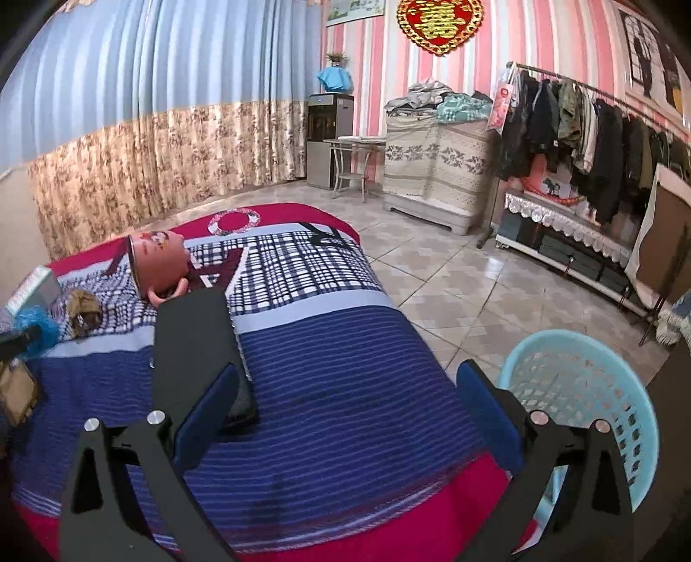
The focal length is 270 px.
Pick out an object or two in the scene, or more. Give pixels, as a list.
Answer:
- red-and-gold double-happiness ornament (440, 25)

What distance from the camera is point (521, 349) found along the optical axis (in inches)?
8.83

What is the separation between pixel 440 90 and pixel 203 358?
7.055ft

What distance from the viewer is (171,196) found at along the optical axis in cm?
191.4

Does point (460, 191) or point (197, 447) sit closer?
point (197, 447)

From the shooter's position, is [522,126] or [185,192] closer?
[522,126]

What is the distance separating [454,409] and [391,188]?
2003mm

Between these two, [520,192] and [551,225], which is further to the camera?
[520,192]

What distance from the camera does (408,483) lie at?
125mm

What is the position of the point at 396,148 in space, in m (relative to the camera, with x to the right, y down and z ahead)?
(0.373, -1.016, 1.799)

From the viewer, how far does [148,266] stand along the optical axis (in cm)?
23.0

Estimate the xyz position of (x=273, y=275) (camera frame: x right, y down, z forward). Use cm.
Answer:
(-8.4, -1.0, 29.8)

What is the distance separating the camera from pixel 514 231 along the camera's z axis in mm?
1566

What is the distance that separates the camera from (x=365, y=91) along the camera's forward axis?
2.168m

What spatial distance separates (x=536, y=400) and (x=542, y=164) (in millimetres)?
1947

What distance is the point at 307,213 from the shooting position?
0.441 m

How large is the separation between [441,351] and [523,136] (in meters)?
1.323

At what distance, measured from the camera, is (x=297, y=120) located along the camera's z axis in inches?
96.21
